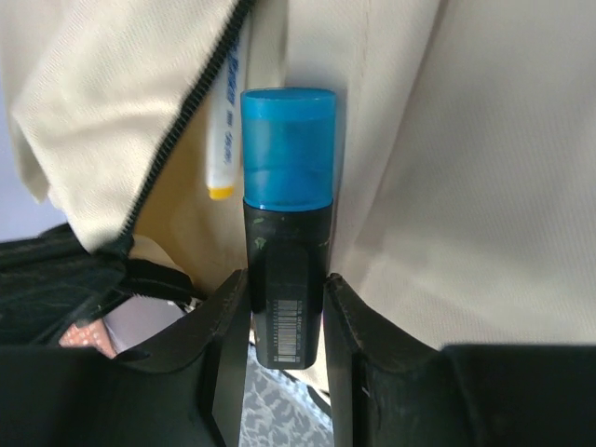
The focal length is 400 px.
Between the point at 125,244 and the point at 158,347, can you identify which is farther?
the point at 125,244

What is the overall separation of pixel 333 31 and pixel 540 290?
99 millimetres

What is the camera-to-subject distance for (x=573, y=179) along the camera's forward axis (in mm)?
104

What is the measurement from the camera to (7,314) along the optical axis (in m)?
0.12

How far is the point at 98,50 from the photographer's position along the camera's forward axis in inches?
4.01

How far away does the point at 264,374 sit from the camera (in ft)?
1.43

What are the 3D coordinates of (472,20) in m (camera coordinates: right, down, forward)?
(0.042, -0.049, 0.098)

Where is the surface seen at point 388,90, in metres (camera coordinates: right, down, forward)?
(0.025, -0.037, 0.113)

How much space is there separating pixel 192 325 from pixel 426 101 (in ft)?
0.28

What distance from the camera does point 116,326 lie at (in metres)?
0.63

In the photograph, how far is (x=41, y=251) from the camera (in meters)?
0.13

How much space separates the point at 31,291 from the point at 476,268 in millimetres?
143

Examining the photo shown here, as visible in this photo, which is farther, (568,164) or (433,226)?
(433,226)

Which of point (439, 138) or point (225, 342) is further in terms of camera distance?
point (439, 138)

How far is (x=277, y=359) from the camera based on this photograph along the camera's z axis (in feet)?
0.49

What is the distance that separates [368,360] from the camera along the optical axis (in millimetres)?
64

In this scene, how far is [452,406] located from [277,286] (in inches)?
3.89
